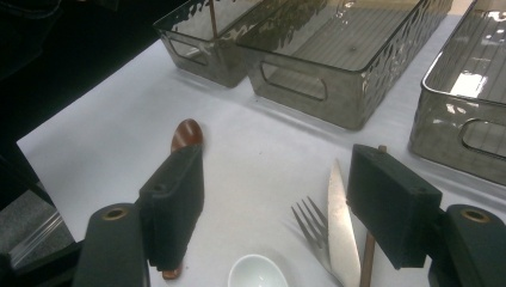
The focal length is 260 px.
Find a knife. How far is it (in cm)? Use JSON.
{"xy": [345, 260], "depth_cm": 18.8}
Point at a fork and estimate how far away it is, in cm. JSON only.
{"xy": [316, 239], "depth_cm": 21.2}
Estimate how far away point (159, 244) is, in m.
0.07
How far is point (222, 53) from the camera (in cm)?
33.1
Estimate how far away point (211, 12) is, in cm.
46.2
